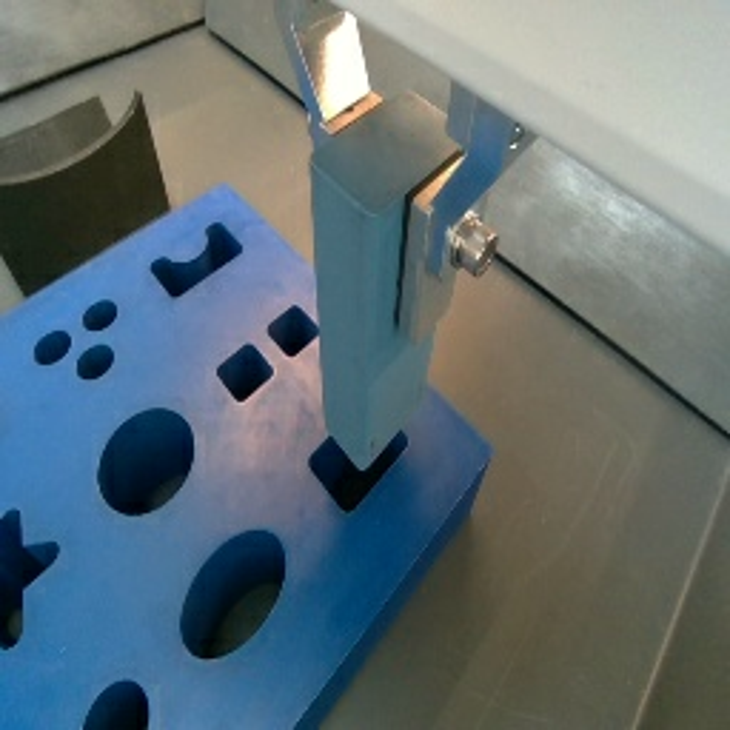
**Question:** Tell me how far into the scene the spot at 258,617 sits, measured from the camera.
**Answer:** 21.7 cm

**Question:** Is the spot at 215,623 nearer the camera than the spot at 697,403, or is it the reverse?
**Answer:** the spot at 215,623

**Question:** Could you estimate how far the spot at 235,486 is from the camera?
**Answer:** 20.0 cm

